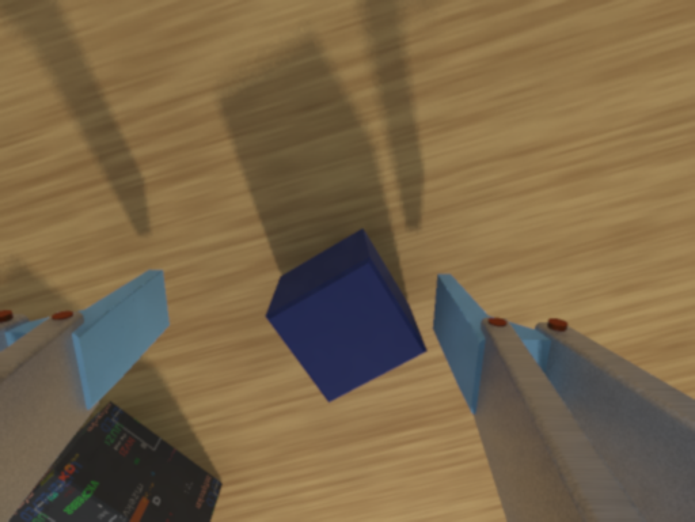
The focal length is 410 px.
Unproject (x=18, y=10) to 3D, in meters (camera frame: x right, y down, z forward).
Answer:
(-0.107, -0.081, 0.134)

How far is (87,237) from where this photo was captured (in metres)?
0.159

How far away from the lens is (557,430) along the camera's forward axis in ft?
0.214

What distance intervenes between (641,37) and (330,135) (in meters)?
0.111

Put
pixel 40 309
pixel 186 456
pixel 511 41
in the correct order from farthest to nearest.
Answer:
pixel 186 456 → pixel 40 309 → pixel 511 41

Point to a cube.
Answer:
(345, 317)

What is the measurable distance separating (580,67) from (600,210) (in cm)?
5.3

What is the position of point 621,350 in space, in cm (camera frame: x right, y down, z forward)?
(11.9, 3.9, 17.9)

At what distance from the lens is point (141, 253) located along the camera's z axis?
0.529ft

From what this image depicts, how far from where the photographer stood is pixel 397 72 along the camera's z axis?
14.3cm

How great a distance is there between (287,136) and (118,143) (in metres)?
0.060

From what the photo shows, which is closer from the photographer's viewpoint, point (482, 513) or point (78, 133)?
point (78, 133)

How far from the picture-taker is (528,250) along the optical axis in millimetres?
164

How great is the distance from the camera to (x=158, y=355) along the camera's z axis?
6.91 inches

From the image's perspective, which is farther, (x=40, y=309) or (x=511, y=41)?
(x=40, y=309)

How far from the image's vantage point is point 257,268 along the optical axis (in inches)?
6.46

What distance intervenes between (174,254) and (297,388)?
3.03 inches

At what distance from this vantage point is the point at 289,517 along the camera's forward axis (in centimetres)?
20.6
